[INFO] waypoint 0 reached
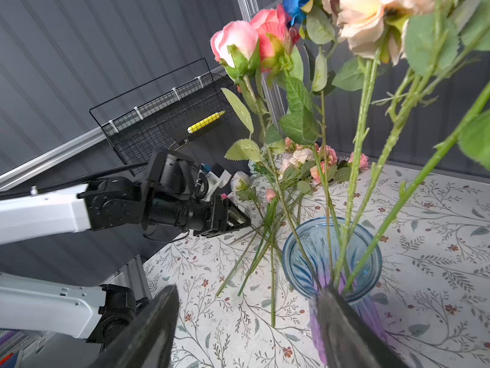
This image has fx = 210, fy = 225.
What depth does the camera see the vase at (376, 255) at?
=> 20.4 centimeters
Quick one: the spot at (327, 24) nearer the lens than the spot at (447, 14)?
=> nope
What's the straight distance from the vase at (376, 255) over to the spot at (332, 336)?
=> 15.6 centimeters
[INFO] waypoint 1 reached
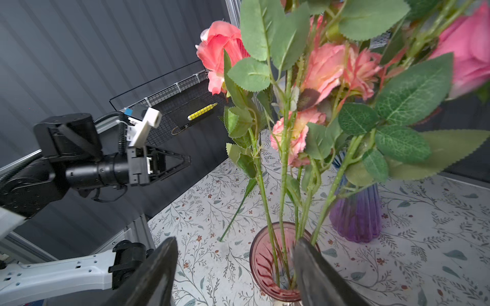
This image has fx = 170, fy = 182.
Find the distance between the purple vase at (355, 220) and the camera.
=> 37.0 centimeters
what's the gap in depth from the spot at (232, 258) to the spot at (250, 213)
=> 9.3 centimeters
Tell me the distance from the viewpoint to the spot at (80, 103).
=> 53.1 centimeters
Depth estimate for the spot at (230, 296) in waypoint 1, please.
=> 40.9 centimeters
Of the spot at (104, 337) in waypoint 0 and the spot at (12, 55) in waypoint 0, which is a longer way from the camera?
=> the spot at (12, 55) in waypoint 0
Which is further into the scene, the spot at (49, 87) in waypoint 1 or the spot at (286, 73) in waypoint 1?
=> the spot at (49, 87) in waypoint 1
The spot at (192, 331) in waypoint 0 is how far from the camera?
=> 44.7 centimeters
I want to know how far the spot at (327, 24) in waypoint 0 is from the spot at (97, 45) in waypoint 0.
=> 58.3 centimeters
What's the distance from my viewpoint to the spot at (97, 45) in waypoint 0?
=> 52.7 centimeters
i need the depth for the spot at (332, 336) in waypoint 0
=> 8.1 centimeters
